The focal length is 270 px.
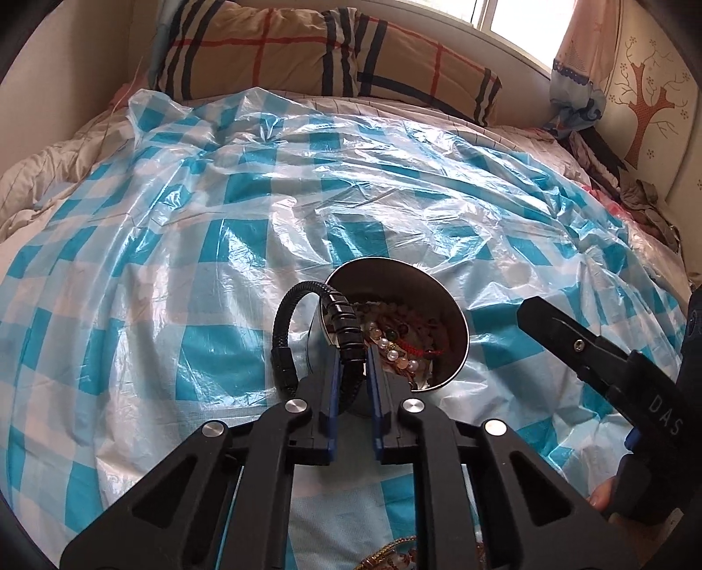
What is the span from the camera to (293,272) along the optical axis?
214mm

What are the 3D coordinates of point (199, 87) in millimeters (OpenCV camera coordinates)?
(-431, -572, 536)

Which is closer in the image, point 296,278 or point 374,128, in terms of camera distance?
point 296,278

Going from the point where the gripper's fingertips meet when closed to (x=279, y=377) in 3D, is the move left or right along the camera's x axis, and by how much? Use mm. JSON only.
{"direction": "left", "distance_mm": 42}

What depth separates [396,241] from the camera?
0.253 m

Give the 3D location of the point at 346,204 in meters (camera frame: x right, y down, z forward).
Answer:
(-0.002, -0.084, 0.275)

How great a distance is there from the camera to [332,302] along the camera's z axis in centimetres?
13.4

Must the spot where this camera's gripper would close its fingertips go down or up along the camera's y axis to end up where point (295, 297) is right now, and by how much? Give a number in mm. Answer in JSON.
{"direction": "up", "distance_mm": 27}

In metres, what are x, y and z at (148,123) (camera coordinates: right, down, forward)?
(-0.449, -0.363, 0.397)

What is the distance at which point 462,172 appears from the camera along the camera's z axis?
1.449 feet

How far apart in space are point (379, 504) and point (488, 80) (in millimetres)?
1200

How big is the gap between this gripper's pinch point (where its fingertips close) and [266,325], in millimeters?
75

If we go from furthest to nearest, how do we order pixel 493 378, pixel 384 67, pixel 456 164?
pixel 384 67 > pixel 456 164 > pixel 493 378

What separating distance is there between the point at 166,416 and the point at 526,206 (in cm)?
53.6

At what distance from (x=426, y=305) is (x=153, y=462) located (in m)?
0.211

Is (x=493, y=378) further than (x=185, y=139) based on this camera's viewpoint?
No

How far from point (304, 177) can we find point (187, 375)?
0.254 metres

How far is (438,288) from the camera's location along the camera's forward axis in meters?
0.187

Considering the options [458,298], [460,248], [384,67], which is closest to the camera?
[458,298]

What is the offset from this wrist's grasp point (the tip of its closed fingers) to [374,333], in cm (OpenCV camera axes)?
(1.8, -0.2, 5.3)

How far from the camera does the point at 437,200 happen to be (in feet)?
1.035

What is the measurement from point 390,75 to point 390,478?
3.124 ft

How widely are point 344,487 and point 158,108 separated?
2.415 feet

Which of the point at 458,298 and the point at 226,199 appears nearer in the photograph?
the point at 458,298

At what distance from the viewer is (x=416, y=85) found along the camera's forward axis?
683 mm

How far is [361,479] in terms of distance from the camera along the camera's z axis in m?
0.124

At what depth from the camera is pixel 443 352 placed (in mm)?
170
